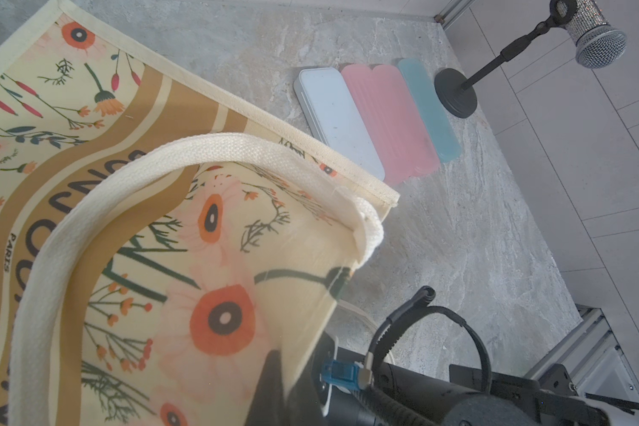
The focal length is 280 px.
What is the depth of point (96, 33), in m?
0.266
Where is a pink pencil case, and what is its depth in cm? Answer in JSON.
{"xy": [383, 100], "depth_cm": 53.3}
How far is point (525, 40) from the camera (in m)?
0.511
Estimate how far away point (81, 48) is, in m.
0.261
